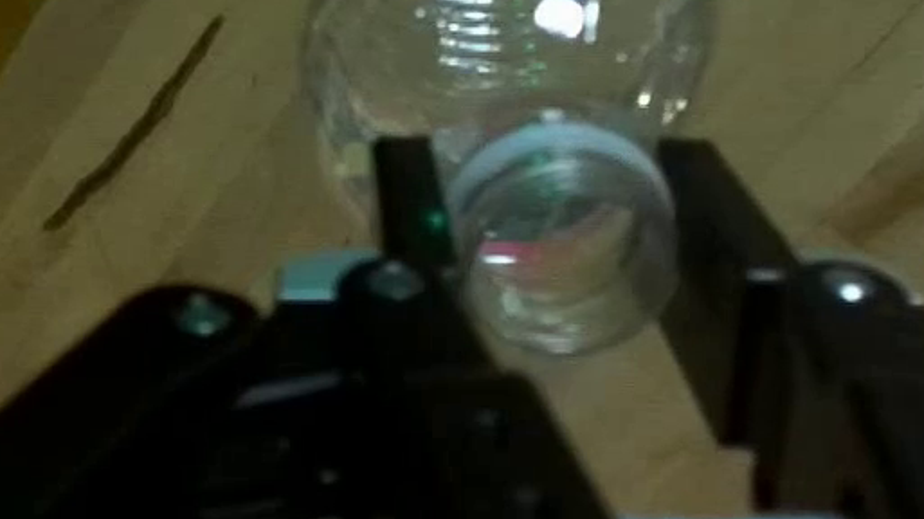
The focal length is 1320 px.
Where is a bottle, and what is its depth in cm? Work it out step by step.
Position in the image: (508, 26)
Opposite edges: (310, 11), (701, 62)
Size in pixels = sqrt((701 - 310)^2 + (62 - 11)^2) = 394 px
True size: about 5.5 cm
Distance = focal length * true size / size in pixels = 1320 * 5.5 / 394 = 18.4 cm
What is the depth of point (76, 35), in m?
0.351
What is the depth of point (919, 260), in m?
0.365
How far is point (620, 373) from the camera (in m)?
0.384
